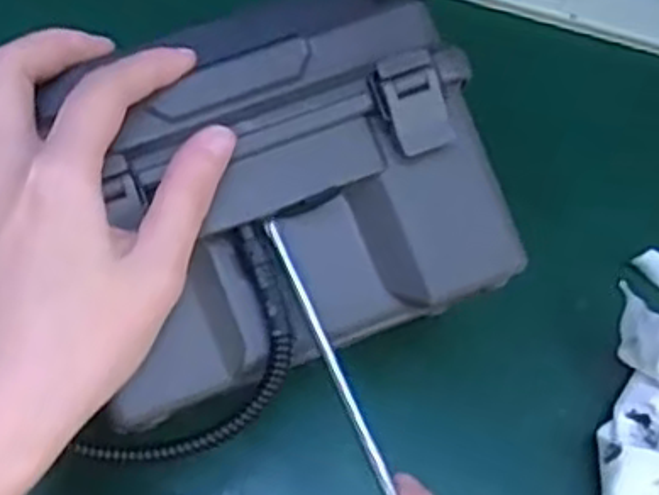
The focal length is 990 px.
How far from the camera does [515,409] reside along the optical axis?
0.441 metres

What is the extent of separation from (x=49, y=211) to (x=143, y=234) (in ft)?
0.107

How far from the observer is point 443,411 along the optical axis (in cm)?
44.2

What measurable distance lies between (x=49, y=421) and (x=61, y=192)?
0.234ft

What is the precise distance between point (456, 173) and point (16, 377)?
172 mm

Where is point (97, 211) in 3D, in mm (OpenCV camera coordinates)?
(-73, -11, 307)

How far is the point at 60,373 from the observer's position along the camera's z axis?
29.7cm

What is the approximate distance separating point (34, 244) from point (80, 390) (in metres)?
0.048

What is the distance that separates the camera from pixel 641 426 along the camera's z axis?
0.439 meters

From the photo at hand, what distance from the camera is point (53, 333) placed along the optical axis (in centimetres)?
29.6

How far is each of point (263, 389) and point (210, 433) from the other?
0.024 meters

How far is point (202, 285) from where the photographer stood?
0.350m

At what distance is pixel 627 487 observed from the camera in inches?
16.77

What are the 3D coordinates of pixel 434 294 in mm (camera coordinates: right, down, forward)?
(36, 17, 362)

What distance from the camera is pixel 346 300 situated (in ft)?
1.200

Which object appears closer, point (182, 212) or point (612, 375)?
point (182, 212)

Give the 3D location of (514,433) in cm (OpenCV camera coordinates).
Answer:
(7.9, 8.2, 43.9)

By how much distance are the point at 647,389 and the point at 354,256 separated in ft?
0.531

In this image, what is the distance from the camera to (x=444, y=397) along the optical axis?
1.451 feet
